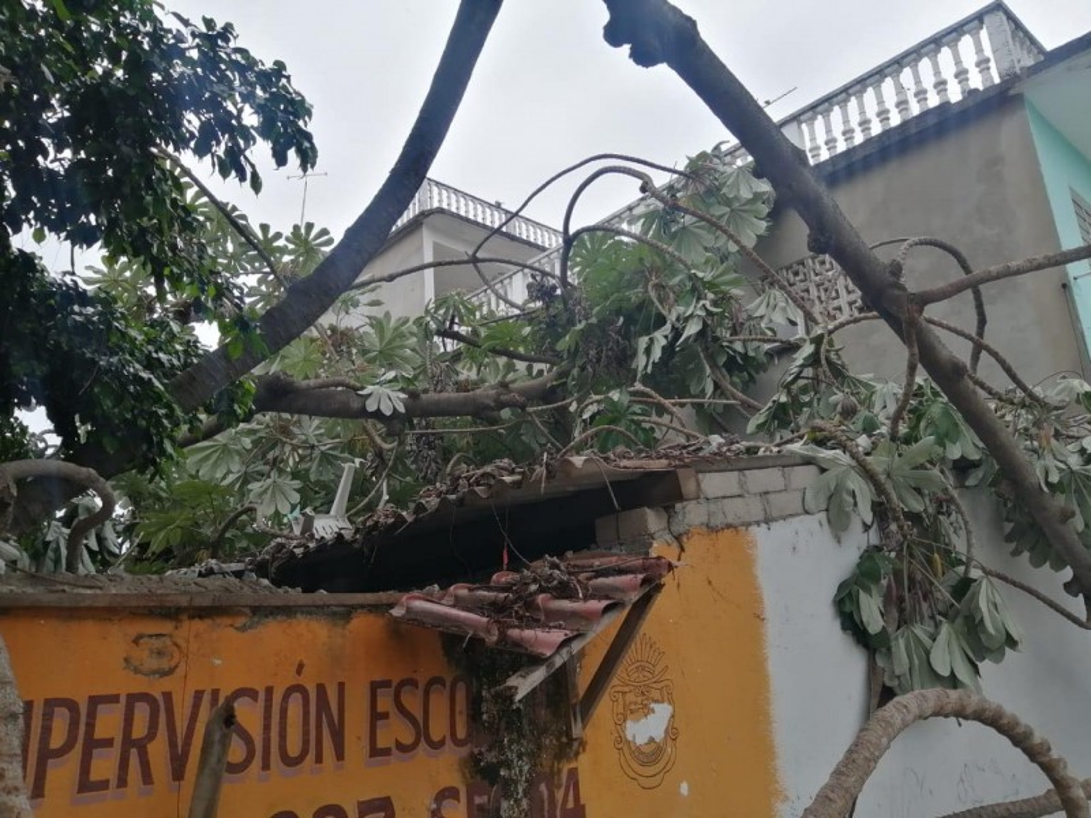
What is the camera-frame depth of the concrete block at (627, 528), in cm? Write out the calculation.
Edges: (595, 530), (668, 523)
Real span across the line of sight ≈ 33.3 cm
Span in pixels = √((668 - 595)² + (530 - 523)²) = 73 px
Focal length ≈ 870 px
Distance = focal length × real span / span in pixels = 870 × 33.3 / 73 = 396.9 cm
